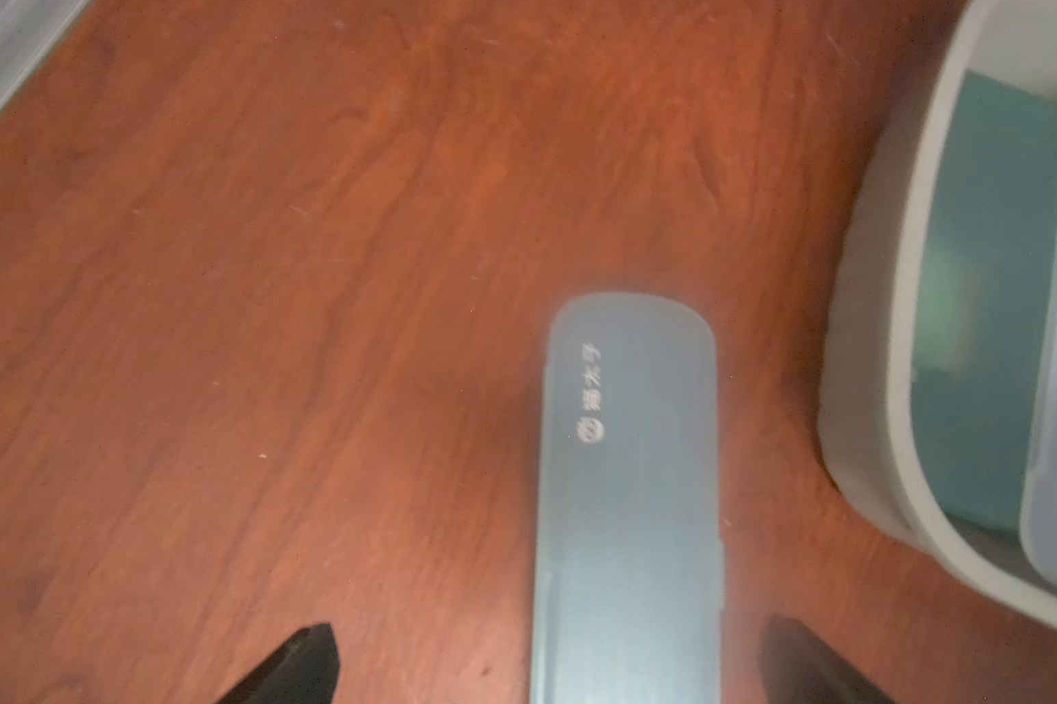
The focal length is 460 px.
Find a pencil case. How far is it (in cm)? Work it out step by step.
Location: (624, 525)
Edge pixels: (536, 533), (719, 536)
Span in the image = √((719 - 536)² + (536 - 533)²) = 183 px
True span ≈ 7.8 cm
Depth = focal length · true span / span in the image = 460 · 7.8 / 183 = 19.6 cm
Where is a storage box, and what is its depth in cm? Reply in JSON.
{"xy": [914, 240], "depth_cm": 16.7}
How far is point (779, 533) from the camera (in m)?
0.210
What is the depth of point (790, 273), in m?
0.230
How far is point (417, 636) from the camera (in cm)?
18.4
